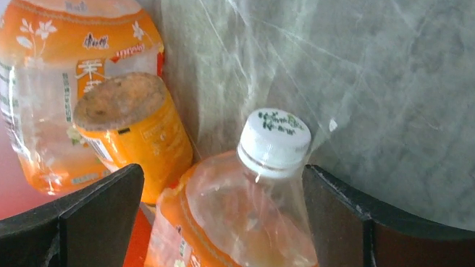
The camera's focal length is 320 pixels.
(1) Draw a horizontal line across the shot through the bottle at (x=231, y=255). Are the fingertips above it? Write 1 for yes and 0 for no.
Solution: 1
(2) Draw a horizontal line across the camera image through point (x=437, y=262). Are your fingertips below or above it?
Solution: above
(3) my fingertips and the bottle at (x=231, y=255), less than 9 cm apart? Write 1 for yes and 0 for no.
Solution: 1
